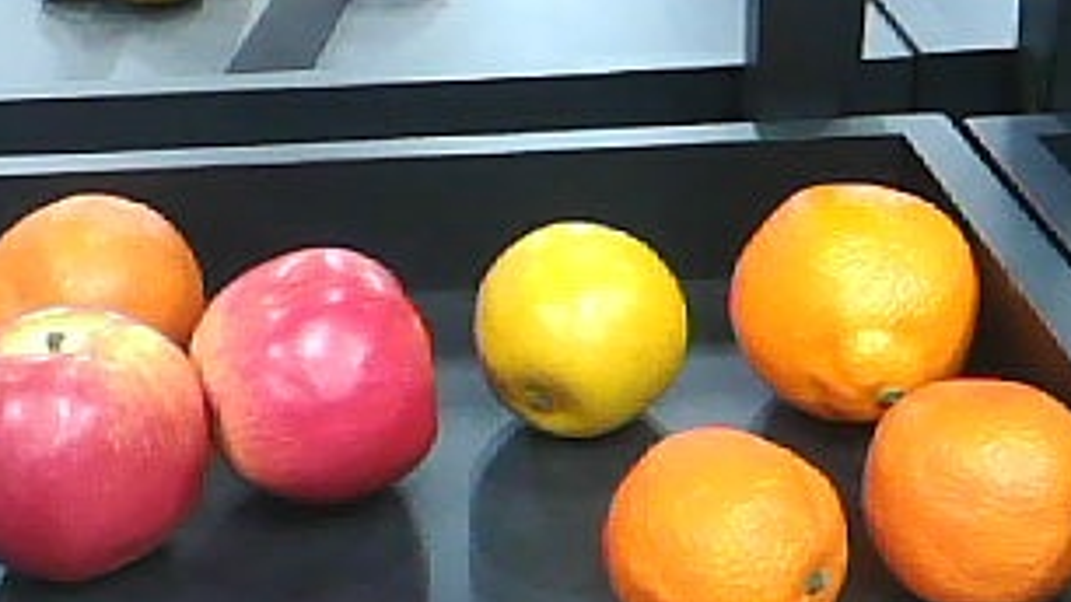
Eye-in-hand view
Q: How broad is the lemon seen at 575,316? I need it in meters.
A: Around 0.081 m.
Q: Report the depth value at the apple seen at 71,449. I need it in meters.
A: Around 0.576 m.
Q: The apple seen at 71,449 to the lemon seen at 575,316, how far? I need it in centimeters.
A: Around 19.3 cm.
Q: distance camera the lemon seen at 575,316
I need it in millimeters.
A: Around 650 mm.
